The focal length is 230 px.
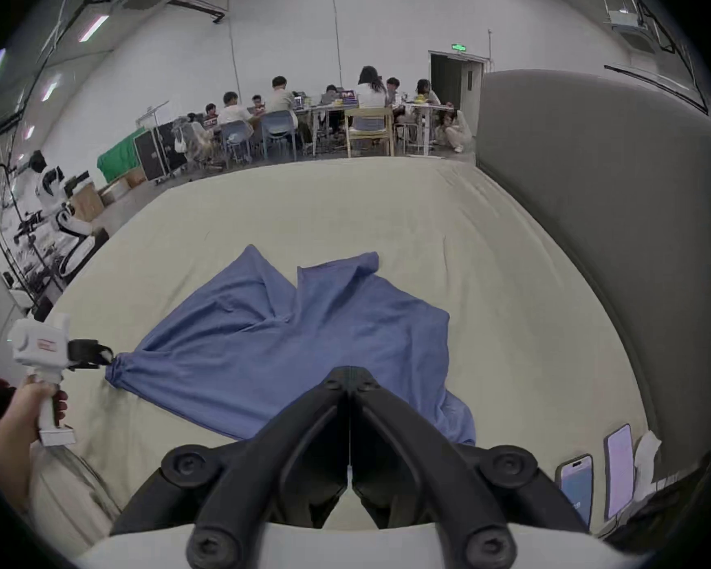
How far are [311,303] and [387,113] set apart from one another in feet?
8.50

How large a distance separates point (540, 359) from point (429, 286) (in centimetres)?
24.3

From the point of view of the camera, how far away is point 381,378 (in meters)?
0.30

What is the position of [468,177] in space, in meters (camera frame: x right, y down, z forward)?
(0.492, -0.456, 0.854)

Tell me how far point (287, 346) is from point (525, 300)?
446mm

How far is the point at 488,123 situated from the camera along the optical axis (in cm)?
78.3

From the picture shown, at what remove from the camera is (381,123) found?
2.25 m

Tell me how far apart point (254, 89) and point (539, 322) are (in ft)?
21.64

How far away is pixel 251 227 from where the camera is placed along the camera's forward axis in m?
0.62

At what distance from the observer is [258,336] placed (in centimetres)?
35.8

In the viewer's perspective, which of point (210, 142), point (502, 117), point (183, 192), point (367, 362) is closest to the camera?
point (367, 362)

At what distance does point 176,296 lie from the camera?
0.43 m

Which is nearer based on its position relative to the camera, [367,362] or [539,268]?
[367,362]

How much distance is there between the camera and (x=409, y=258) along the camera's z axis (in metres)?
0.48

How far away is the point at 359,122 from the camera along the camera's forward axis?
2.25 metres

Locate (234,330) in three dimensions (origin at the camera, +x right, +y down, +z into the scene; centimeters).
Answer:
(-21.3, 8.3, 37.0)

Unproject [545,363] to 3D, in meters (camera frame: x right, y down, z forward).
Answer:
(0.311, 0.133, 0.283)

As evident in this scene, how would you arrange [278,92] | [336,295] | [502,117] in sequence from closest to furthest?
1. [336,295]
2. [502,117]
3. [278,92]

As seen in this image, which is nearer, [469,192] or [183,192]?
[469,192]

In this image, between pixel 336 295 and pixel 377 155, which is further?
pixel 377 155

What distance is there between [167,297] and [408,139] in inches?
157.65

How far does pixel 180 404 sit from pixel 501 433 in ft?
1.53

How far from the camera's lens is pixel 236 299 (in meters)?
0.41
